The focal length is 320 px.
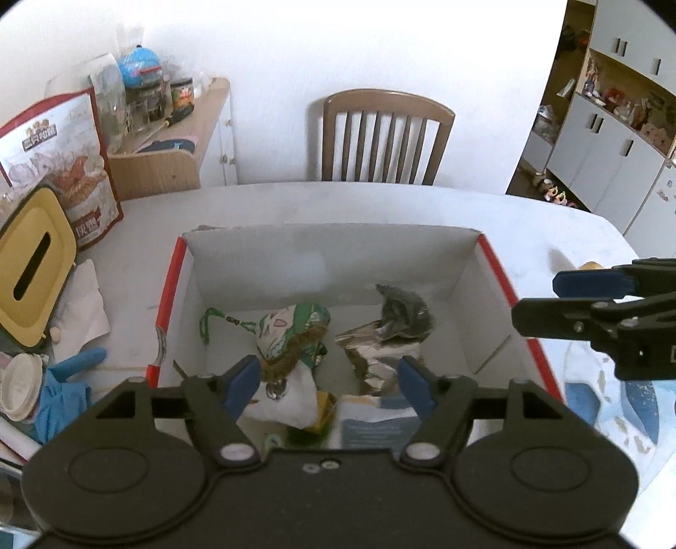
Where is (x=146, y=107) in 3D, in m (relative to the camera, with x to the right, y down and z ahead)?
(-0.465, -0.455, 0.593)

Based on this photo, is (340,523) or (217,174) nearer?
(340,523)

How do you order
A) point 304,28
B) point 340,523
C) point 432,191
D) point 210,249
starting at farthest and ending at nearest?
1. point 304,28
2. point 432,191
3. point 210,249
4. point 340,523

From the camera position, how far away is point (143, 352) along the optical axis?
28.2 centimetres

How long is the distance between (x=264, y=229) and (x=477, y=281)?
0.206 metres

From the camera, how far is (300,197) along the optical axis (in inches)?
18.55

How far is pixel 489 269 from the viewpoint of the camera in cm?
26.6

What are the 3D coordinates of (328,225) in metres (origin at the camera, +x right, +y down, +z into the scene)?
(-0.003, -0.053, 0.262)

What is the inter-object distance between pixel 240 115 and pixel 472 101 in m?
0.889

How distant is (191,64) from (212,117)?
355 mm

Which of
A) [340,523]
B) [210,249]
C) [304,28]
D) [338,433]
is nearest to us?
[340,523]

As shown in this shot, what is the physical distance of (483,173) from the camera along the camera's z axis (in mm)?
1287

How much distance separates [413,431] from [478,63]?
1262mm

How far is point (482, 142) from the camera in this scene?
1.157m

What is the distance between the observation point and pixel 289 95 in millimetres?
916

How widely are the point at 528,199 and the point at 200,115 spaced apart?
785mm

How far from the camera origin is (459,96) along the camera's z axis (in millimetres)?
984

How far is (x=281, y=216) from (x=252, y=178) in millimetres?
810

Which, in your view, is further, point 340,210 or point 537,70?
point 537,70

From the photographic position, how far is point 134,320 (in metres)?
0.305

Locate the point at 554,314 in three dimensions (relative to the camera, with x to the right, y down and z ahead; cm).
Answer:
(9.1, 1.1, 10.5)

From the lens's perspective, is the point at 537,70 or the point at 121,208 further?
the point at 537,70

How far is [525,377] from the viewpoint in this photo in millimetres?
212
